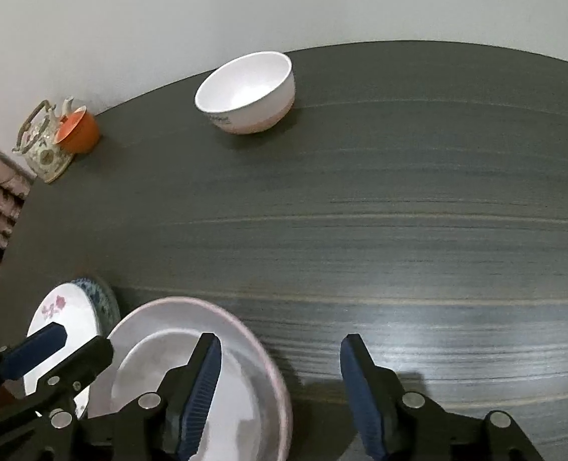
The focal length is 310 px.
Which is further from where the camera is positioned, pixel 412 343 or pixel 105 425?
pixel 412 343

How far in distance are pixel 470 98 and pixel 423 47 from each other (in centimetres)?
12.9

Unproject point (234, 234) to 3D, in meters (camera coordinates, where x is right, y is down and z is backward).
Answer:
(-0.048, 0.003, -0.296)

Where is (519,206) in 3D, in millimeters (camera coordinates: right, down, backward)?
(216, -28, -221)

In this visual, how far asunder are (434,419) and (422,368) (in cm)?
15.5

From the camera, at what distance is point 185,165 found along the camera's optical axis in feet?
1.21

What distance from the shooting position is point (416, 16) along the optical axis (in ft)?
1.09

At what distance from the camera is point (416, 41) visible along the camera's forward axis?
14.56 inches

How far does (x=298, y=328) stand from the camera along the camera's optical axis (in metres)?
0.23

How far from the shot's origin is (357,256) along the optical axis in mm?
249

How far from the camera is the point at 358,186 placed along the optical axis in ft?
0.92

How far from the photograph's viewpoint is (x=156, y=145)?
1.368 feet

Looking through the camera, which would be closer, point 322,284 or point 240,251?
point 322,284

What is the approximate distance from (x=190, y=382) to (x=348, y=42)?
1.586ft

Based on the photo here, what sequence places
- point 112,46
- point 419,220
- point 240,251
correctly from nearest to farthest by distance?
point 419,220, point 240,251, point 112,46

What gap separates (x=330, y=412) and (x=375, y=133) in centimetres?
26.7

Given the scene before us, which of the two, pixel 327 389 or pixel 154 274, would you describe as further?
pixel 154 274

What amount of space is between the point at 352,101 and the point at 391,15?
0.18 meters

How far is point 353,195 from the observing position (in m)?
0.28

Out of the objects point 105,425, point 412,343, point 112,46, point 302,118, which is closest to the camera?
point 105,425

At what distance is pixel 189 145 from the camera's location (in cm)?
38.7

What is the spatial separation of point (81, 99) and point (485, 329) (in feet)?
2.61

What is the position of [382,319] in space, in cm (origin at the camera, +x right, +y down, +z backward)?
(7.5, 6.7, -21.9)
